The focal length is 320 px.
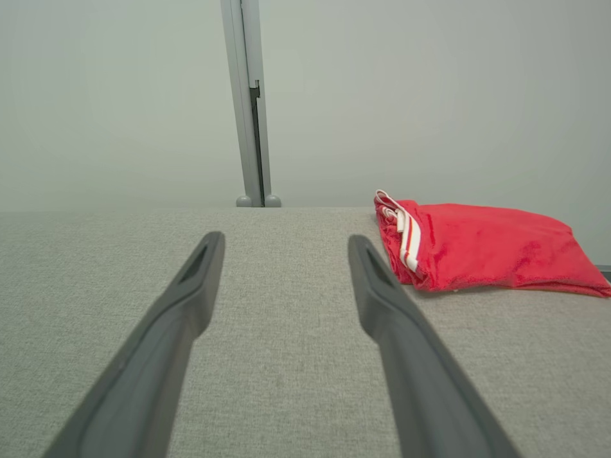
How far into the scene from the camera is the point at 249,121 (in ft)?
2.205

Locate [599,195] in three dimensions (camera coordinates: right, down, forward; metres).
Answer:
(0.654, -0.074, 0.715)

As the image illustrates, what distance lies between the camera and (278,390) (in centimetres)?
22.1

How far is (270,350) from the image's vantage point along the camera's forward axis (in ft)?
0.809

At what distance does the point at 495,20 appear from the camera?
0.554 m

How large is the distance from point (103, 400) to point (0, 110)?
96.1 cm

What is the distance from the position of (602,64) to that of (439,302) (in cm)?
63.3

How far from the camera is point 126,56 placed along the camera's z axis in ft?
1.978

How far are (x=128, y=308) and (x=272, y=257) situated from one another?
0.148m

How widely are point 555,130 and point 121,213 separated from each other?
32.52 inches

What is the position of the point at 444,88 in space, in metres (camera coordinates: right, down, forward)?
(0.269, -0.273, 0.620)

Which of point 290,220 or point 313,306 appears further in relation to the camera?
point 290,220

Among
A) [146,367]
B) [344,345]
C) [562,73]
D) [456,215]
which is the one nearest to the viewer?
[146,367]

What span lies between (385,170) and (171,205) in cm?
52.6

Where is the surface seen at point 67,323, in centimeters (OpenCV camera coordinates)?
(-21.0, 8.4, 26.5)

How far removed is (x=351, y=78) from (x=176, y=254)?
1.578 ft

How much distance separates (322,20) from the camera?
0.566m

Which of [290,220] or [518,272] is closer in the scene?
[518,272]

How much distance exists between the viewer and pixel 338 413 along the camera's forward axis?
209mm

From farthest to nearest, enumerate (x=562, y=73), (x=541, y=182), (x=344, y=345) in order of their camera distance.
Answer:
(x=541, y=182)
(x=562, y=73)
(x=344, y=345)

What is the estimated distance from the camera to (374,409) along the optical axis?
0.697ft

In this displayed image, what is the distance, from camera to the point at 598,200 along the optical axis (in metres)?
0.722

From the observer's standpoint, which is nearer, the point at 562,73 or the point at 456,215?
the point at 456,215
